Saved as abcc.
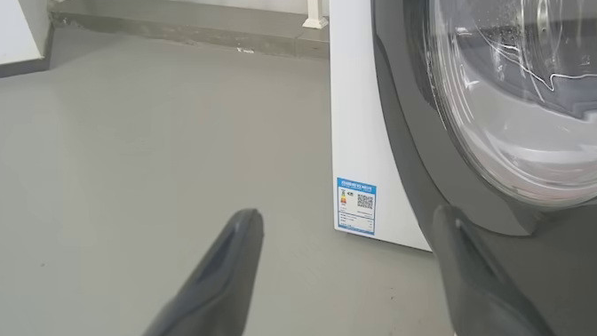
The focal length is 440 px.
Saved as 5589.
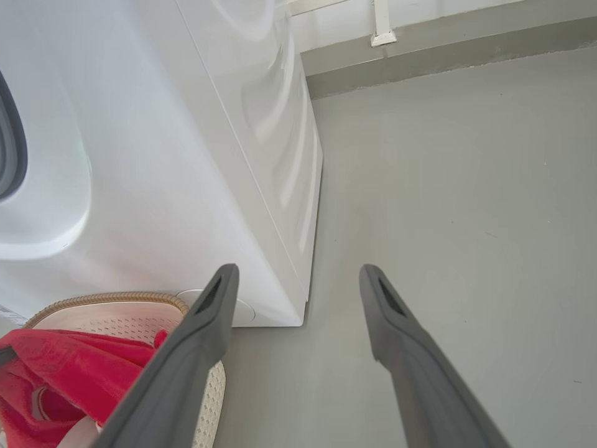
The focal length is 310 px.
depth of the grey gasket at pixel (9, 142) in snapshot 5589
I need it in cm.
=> approx. 26.5 cm
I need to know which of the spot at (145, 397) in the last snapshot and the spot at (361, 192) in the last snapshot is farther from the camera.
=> the spot at (361, 192) in the last snapshot
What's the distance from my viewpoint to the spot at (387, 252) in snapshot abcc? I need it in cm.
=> approx. 73.2 cm
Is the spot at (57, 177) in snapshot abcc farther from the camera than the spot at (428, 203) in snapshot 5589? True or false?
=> true
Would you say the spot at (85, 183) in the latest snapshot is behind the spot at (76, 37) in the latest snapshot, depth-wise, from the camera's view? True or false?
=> true
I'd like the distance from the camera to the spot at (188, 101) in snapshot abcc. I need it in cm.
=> approx. 118.4 cm
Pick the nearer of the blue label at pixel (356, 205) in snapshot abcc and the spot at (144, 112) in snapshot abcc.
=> the blue label at pixel (356, 205) in snapshot abcc
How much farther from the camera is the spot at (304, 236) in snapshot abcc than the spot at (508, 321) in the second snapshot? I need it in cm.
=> 36.7 cm
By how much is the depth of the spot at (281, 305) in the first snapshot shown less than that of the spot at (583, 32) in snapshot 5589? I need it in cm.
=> 17.2 cm
